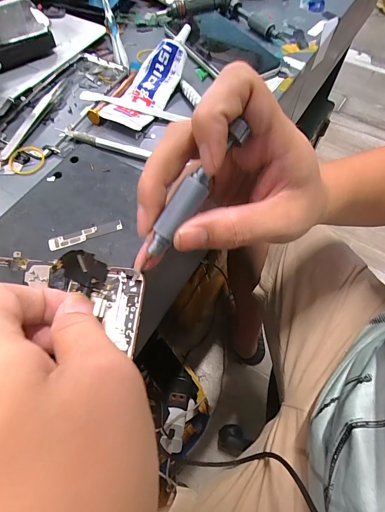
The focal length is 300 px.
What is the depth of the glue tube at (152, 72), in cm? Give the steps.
Endpoints: (189, 25), (107, 120)
Real size ≈ 12.8 cm
Size in pixels = √((189 − 107)² + (120 − 25)²) = 125 px
Depth = focal length × real size / size in pixels = 300 × 12.8 / 125 = 30.7 cm
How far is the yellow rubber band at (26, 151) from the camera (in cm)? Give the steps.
Endpoints: (8, 161), (45, 161)
Real size ≈ 3.3 cm
Size in pixels = 45 − 8 = 37 px
Depth = focal length × real size / size in pixels = 300 × 3.3 / 37 = 26.8 cm
